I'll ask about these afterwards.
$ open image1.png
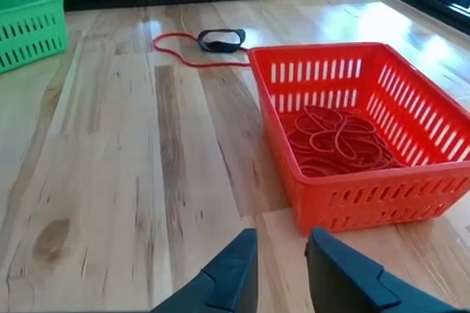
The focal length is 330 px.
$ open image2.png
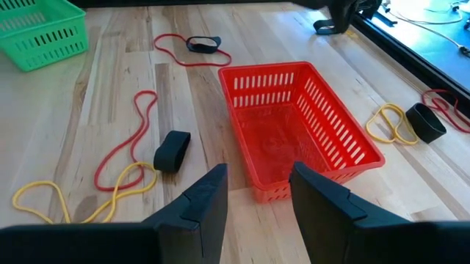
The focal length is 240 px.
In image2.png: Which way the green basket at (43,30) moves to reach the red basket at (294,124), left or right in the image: right.
